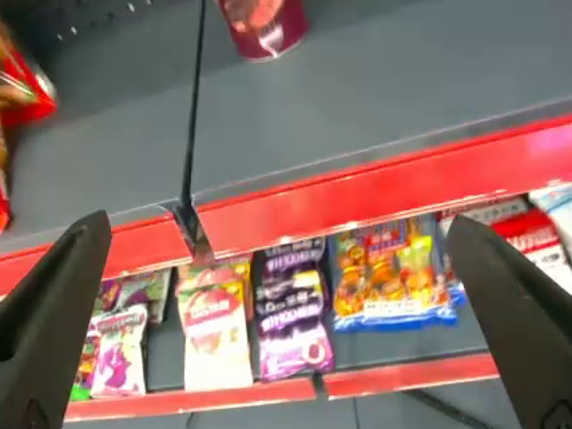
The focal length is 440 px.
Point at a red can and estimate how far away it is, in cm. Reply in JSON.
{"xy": [269, 26], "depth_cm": 33.6}
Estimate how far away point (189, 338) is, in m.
0.699
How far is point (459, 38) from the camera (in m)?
0.292
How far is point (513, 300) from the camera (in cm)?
9.3
